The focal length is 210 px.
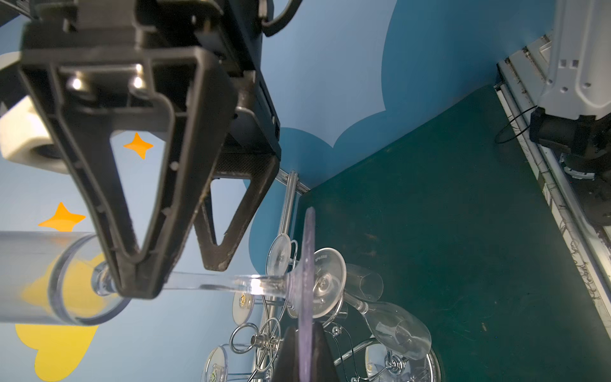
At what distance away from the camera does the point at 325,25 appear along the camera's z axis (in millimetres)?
503

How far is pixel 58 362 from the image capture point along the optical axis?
417 mm

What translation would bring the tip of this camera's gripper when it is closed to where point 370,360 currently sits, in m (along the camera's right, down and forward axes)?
(0.151, 0.242, 0.365)

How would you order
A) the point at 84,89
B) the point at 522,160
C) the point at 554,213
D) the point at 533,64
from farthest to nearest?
the point at 533,64 > the point at 522,160 > the point at 554,213 > the point at 84,89

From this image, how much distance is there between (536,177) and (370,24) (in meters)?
0.445

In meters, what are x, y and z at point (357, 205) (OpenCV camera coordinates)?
(0.185, -0.023, 0.690)

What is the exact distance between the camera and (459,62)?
0.527 metres

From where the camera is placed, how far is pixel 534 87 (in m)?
0.445

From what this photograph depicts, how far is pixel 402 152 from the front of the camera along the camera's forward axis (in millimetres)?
637

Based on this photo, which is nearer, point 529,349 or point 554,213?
point 529,349

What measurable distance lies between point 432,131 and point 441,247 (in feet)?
1.023

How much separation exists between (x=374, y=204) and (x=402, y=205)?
0.089 m

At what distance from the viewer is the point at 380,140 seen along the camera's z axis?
746mm

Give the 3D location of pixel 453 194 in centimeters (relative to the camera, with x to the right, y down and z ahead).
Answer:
(34.3, -3.9, 47.9)

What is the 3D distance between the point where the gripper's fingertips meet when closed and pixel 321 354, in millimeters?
20

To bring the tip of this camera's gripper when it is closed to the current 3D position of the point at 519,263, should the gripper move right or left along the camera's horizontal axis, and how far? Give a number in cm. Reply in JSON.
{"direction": "right", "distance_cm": 37.0}

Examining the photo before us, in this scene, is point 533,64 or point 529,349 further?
point 533,64

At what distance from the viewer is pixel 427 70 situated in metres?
0.550

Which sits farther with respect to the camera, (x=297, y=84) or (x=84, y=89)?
(x=297, y=84)

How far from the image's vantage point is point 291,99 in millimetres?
669

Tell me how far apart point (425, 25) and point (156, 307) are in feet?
2.934

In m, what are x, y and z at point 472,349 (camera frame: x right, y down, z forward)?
(0.290, 0.213, 0.360)

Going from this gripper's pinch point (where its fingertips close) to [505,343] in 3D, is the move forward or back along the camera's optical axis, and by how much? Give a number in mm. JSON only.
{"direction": "forward", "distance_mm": 240}

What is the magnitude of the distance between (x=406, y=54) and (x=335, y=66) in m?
0.175

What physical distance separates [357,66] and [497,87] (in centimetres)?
33.3

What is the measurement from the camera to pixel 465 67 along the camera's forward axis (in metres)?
0.533

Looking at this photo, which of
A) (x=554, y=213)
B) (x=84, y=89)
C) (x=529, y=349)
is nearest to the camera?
(x=84, y=89)
